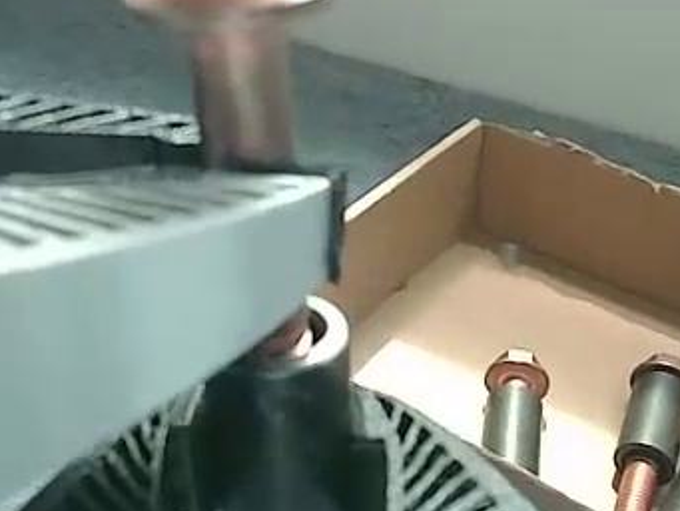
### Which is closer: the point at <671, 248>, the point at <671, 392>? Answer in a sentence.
From the camera's viewpoint, the closer of the point at <671, 248> and the point at <671, 392> is the point at <671, 392>.

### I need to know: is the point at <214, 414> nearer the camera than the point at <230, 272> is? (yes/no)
no

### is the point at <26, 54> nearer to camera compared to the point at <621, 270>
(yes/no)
no

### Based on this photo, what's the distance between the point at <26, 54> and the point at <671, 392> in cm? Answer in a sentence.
The direct distance between the point at <26, 54> and the point at <671, 392> works out to 39.8 centimeters.

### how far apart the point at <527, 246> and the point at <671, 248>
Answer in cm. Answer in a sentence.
The distance of the point at <527, 246> from the point at <671, 248> is about 5.7 centimeters.

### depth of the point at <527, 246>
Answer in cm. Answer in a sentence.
The point at <527, 246> has a depth from the camera of 36.7 centimeters.

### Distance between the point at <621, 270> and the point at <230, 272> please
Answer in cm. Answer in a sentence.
The distance separating the point at <621, 270> and the point at <230, 272> is roughly 29.2 centimeters.

